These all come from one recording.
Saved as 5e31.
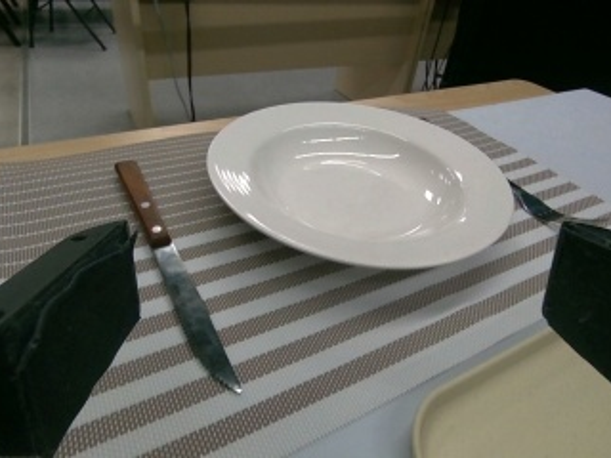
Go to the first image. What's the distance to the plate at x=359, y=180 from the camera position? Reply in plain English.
Around 336 millimetres.
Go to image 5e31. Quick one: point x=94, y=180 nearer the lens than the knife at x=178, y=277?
nope
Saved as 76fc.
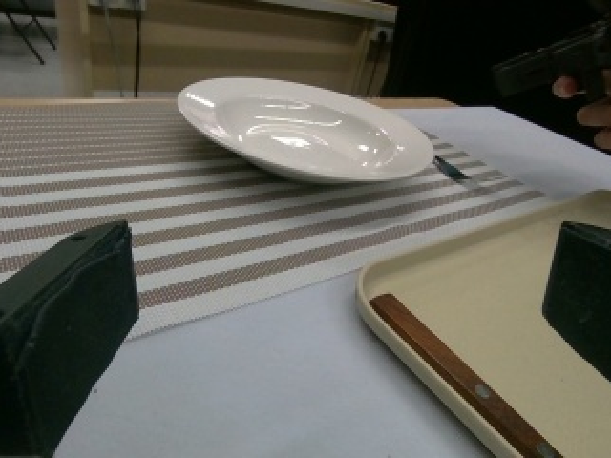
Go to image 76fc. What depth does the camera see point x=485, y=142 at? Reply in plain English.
About 534 millimetres from the camera.
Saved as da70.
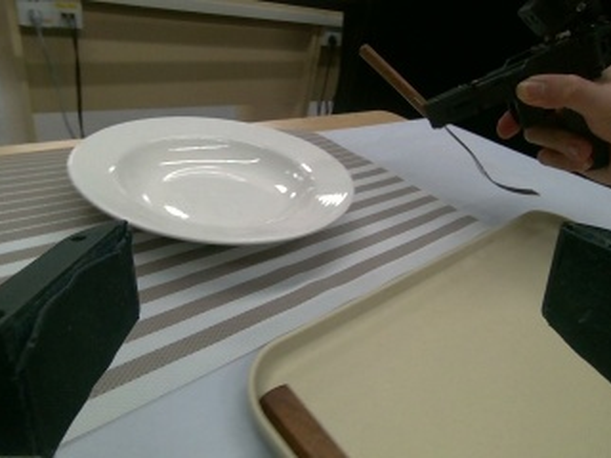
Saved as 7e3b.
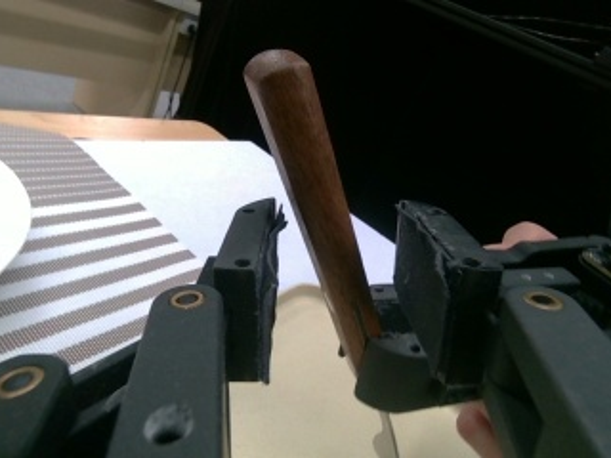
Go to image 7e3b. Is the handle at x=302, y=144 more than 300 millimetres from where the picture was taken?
nope
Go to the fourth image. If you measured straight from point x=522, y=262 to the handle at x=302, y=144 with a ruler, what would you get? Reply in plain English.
I'd say 107 millimetres.
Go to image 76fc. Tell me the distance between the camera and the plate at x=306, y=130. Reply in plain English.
400 millimetres from the camera.
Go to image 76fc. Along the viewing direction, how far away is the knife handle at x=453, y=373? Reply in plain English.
174 millimetres, roughly.
